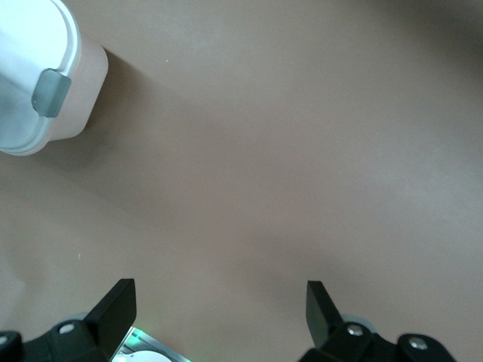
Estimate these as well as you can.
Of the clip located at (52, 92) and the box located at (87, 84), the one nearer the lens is the clip.
